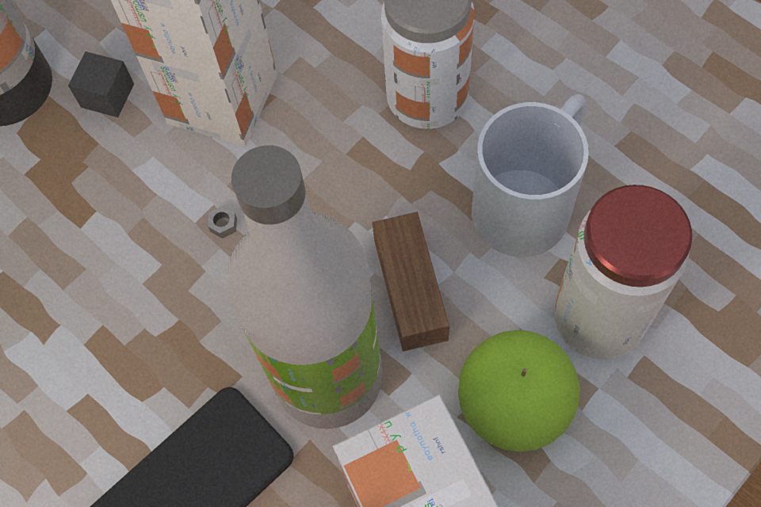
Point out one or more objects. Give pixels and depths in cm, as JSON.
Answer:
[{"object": "jar", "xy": [621, 270], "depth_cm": 57.8}, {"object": "nut", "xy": [218, 215], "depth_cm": 76.1}]

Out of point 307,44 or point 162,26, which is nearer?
point 162,26

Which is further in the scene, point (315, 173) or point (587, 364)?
point (315, 173)

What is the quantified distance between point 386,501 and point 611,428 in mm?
211

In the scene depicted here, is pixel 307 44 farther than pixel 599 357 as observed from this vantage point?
Yes

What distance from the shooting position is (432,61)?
2.291 ft

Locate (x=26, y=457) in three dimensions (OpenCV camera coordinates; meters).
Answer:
(-0.241, 0.139, 0.702)

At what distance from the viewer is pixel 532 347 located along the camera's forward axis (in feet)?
2.12

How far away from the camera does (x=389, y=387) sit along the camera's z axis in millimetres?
710

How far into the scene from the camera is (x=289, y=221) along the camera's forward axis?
453 mm

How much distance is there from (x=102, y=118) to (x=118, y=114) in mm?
13

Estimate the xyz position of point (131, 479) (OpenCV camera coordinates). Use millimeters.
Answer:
(-166, 150, 684)

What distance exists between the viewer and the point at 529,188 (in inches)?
29.97

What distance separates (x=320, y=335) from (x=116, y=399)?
0.815 feet

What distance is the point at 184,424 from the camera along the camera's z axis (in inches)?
27.48

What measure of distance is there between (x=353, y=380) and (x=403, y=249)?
127mm

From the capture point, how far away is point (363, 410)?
2.279 ft

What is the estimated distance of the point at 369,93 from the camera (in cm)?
80.3
